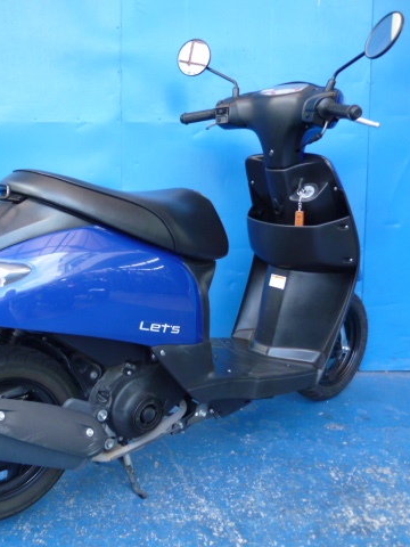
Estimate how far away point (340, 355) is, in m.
1.822
